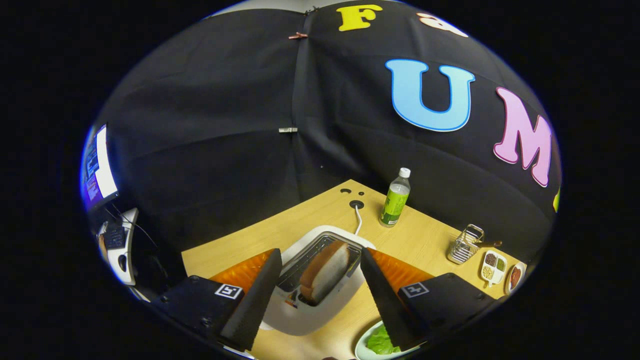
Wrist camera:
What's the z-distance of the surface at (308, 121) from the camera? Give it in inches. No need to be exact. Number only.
31
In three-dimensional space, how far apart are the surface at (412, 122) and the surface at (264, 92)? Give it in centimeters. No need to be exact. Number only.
66
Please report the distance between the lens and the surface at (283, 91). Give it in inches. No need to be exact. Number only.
27
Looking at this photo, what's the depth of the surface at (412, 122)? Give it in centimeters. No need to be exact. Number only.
49
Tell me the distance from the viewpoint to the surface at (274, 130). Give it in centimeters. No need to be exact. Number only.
76
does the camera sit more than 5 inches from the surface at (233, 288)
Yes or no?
No
